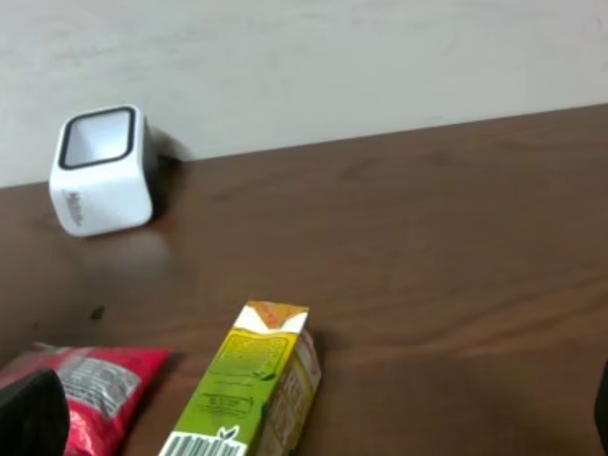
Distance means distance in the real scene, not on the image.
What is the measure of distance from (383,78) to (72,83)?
346mm

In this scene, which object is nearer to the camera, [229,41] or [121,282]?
[121,282]

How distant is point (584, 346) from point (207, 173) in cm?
42.2

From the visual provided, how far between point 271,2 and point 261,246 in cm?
26.2

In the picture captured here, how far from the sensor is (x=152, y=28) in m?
0.56

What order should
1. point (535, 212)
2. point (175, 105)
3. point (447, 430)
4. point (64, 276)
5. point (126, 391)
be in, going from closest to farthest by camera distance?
1. point (447, 430)
2. point (126, 391)
3. point (535, 212)
4. point (64, 276)
5. point (175, 105)

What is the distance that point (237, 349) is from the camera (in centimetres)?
27.4

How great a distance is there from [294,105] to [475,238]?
277 millimetres

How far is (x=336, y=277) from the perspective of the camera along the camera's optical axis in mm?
400

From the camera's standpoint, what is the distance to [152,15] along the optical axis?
1.804 feet

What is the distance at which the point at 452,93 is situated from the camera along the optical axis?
0.58 meters

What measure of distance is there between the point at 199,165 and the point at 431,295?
35.3 cm

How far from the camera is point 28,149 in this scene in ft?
2.09

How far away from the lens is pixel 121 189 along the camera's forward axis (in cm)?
49.2

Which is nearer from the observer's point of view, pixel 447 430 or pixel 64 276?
pixel 447 430

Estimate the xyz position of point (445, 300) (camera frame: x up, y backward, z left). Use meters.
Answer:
(-0.049, -0.359, -0.097)

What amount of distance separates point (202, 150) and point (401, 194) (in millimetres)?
260

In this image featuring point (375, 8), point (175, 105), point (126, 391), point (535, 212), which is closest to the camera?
point (126, 391)

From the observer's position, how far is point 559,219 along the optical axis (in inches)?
16.30

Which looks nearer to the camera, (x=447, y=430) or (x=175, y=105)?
(x=447, y=430)

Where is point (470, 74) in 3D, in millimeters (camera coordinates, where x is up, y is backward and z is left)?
(169, -570, -183)

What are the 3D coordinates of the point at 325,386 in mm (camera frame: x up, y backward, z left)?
(-94, -314, -13)

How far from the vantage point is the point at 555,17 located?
53.4 centimetres
